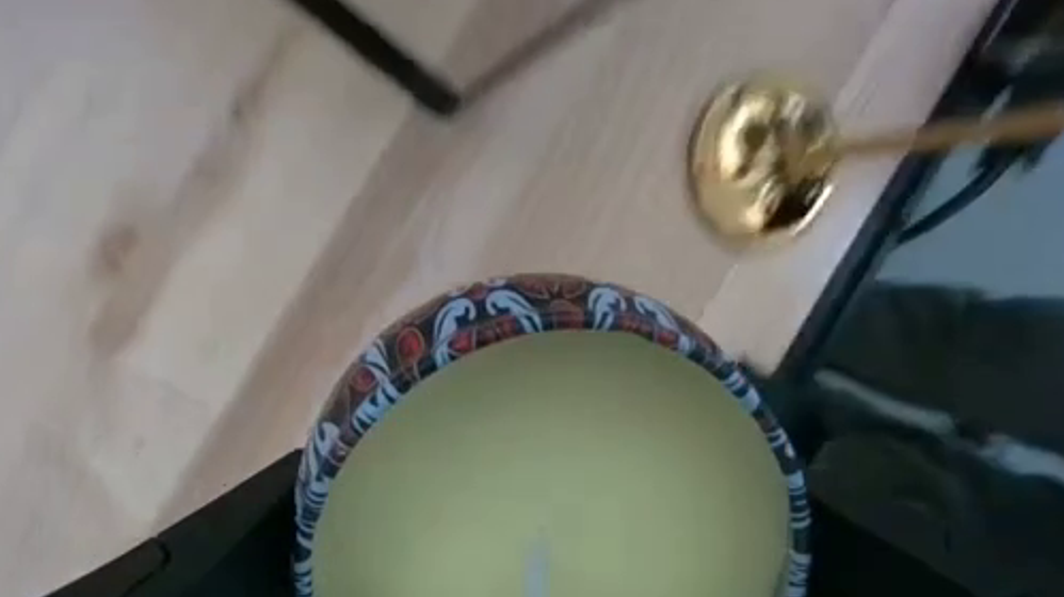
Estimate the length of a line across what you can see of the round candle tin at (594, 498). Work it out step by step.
Physical span ≈ 6.1 cm
Endpoints: (295, 498), (807, 498)
Apparent span = 807 - 295 = 512 px
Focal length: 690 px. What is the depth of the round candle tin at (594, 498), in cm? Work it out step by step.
Distance from the camera = focal length * physical span / apparent span = 690 * 6.1 / 512 = 8.2 cm
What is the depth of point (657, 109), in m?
0.252
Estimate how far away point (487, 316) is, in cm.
7.8
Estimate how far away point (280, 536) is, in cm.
8.3
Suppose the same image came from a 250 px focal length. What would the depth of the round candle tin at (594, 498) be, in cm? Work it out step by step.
Distance from the camera = focal length * physical span / apparent span = 250 * 6.1 / 512 = 3.0 cm
